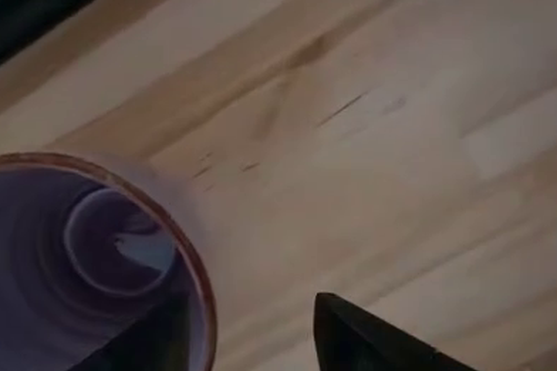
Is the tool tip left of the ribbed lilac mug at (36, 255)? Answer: No
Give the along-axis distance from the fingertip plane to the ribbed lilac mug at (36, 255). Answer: 8.8 cm in the pointing direction.
